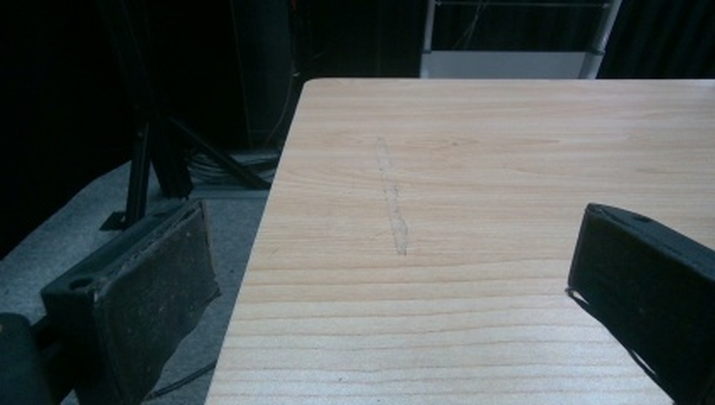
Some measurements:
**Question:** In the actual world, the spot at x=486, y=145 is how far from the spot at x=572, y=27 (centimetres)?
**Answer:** The distance is about 88.1 centimetres.

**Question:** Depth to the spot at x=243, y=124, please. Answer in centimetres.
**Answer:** Approximately 132.0 centimetres.

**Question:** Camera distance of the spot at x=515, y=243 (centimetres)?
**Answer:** Estimated at 21.7 centimetres.

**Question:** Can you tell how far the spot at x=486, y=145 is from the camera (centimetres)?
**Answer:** Looks like 31.2 centimetres.

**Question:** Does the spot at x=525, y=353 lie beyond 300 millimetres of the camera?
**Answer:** No.

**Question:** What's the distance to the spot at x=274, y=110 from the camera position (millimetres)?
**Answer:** Looks like 1310 millimetres.

